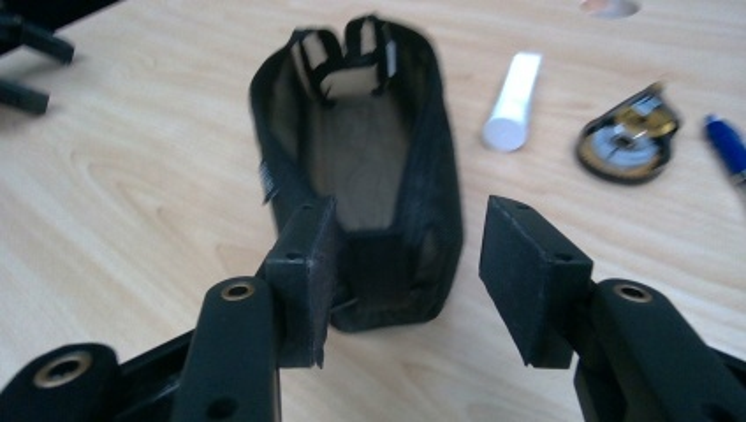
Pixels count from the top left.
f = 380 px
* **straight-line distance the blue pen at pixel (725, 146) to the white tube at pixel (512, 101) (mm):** 125
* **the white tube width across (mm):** 22
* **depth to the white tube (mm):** 246
